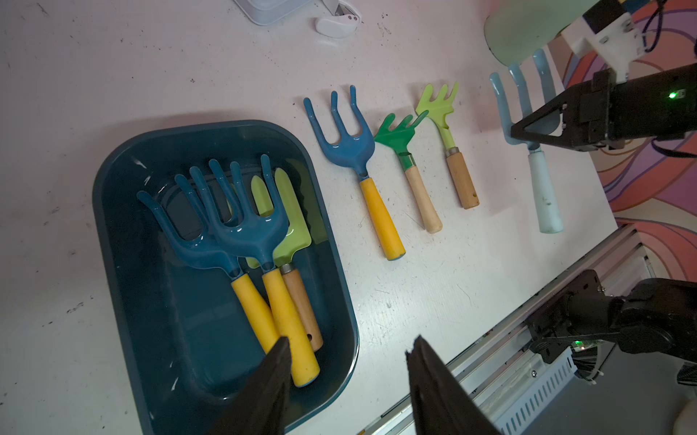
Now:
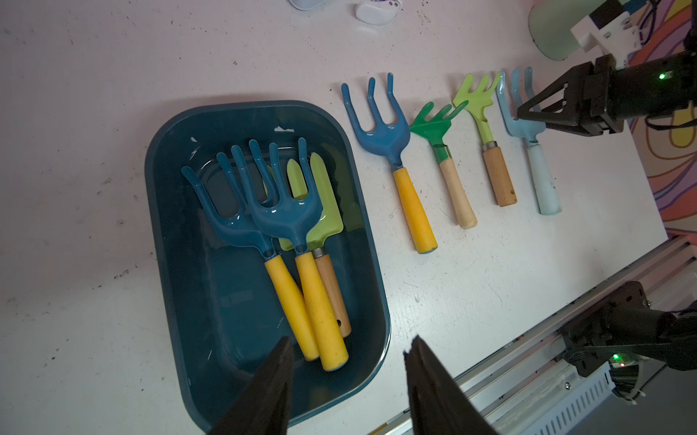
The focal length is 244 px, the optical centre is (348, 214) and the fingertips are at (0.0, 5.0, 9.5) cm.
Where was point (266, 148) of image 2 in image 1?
[227, 167]
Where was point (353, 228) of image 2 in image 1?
[320, 241]
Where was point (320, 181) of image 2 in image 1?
[286, 196]
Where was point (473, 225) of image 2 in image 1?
[439, 229]
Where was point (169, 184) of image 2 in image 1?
[123, 211]
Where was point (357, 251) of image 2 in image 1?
[325, 263]
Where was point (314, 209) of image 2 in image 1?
[280, 225]
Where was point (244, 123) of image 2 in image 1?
[203, 143]
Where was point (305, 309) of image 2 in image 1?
[274, 326]
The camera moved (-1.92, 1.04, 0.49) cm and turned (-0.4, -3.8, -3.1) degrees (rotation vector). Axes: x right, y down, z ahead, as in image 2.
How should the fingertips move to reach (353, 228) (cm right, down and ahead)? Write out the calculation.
Same point in image 1: (320, 241)
Lens distortion: small
Corrected for the turn = (320, 241) rotated by (0.4, 3.8, 3.1) degrees = (335, 238)
Disparity in x = 335 - 353 = -18 px
Pixels from centre = 335 - 348 = -13 px
Depth = (focal length × move right - pixels from centre × move ahead) / disparity = (244 × (-1.92) - (-13) × 0.49) / (-18) = (-468.48 - (-6.37)) / (-18) = -462.11 / (-18) = 25.7 cm
Right of the camera = (x - centre x) × depth / focal length = (353 - 348) × 25.7 / 244 = 0.5 cm
Down from the camera = (y - centre y) × depth / focal length = (228 - 214) × 25.7 / 244 = 1.5 cm
Offset = (right, down, depth) - fingertips = (0.5, 1.5, 25.7) - (0.0, 5.0, 9.5) = (0.5, -3.5, 16.2) cm
Between the fingers? no
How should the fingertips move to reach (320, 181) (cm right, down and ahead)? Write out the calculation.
Same point in image 1: (286, 196)
Lens distortion: small
Corrected for the turn = (286, 196) rotated by (0.4, 3.8, 3.1) degrees = (304, 192)
Disparity in x = 304 - 320 = -16 px
Pixels from centre = 304 - 348 = -44 px
Depth = (focal length × move right - pixels from centre × move ahead) / disparity = (244 × (-1.92) - (-44) × 0.49) / (-16) = (-468.48 - (-21.56)) / (-16) = -446.92 / (-16) = 27.9 cm
Right of the camera ≈ -3.2 cm
Down from the camera ≈ -3.5 cm
Offset = (right, down, depth) - fingertips = (-3.2, -3.5, 27.9) - (0.0, 5.0, 9.5) = (-3.2, -8.5, 18.4) cm
Between the fingers? no
